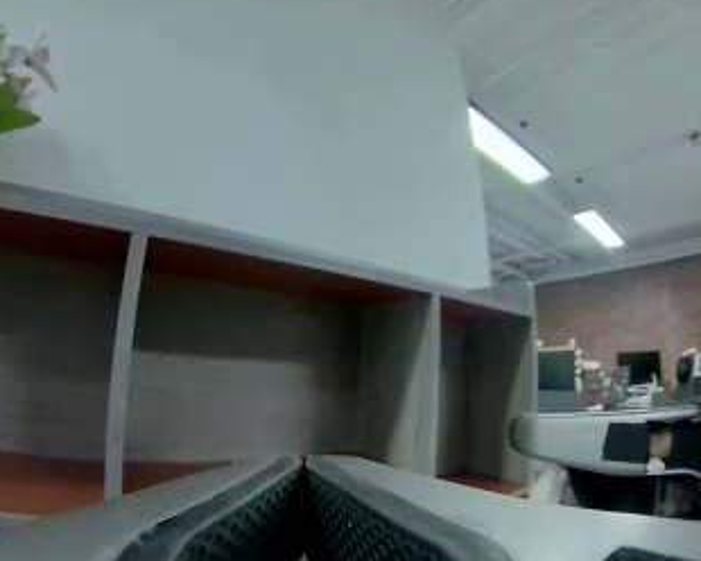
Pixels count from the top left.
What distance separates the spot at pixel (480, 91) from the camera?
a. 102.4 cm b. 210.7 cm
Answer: b.
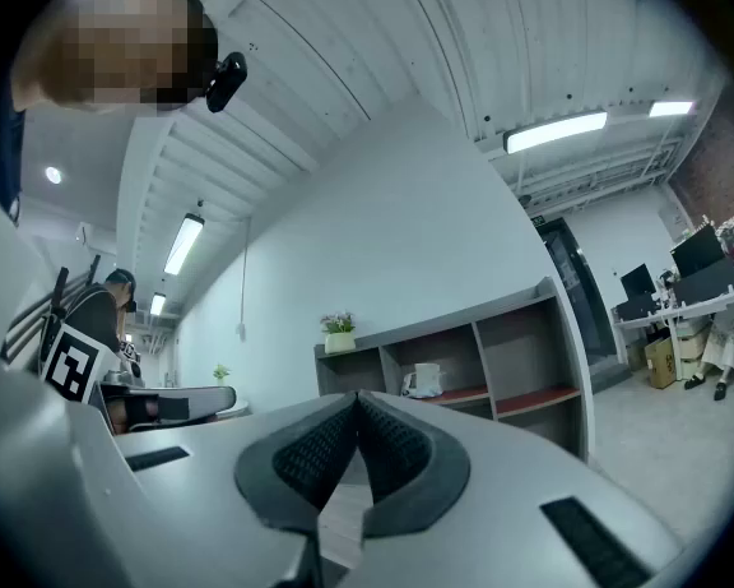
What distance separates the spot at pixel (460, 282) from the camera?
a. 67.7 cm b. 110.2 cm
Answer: a.
